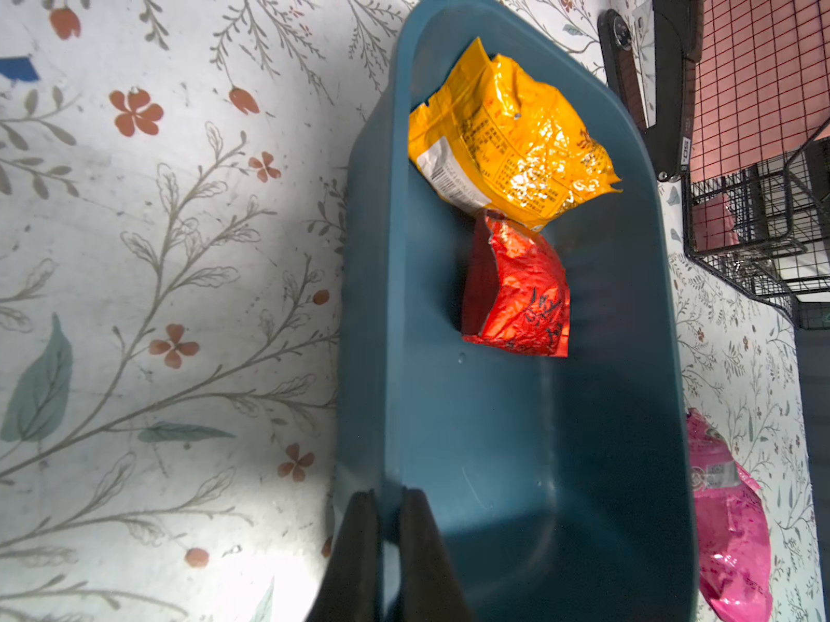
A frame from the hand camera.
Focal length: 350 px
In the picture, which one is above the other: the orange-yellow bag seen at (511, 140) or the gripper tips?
The orange-yellow bag seen at (511, 140) appears above the gripper tips in the picture.
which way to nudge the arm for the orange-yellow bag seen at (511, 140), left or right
I'm going with right.
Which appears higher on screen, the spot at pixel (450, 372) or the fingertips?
In the image, the spot at pixel (450, 372) appears higher than the fingertips.
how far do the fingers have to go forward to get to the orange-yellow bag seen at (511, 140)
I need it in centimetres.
Looks like 10.6 centimetres.
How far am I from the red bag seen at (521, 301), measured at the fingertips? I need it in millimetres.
About 106 millimetres.
